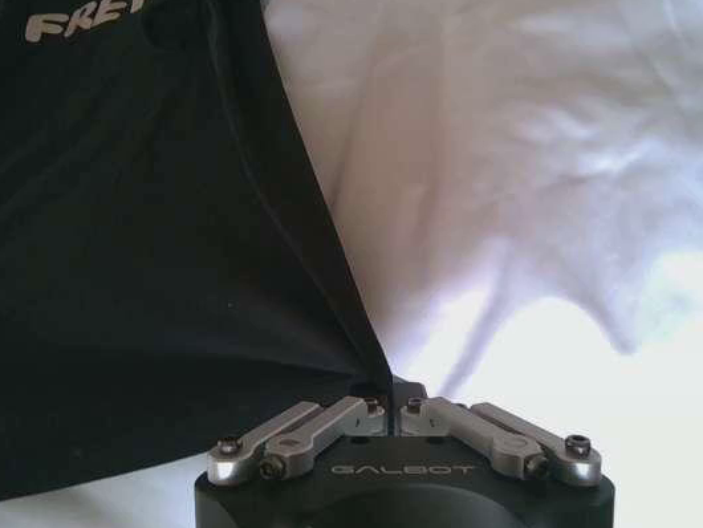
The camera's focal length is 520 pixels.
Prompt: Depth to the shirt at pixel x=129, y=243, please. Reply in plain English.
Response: Along the camera's viewing axis, the shirt at pixel x=129, y=243 is 32.9 centimetres out.

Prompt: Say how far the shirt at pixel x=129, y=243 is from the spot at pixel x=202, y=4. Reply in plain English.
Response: The estimated distance from the spot at pixel x=202, y=4 to the shirt at pixel x=129, y=243 is 20.6 centimetres.

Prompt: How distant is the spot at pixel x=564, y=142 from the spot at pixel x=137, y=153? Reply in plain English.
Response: As the crow flies, the spot at pixel x=137, y=153 to the spot at pixel x=564, y=142 is 28.1 centimetres.

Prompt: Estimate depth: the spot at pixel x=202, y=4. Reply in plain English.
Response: Seen from the camera, the spot at pixel x=202, y=4 lies at a depth of 40.7 centimetres.

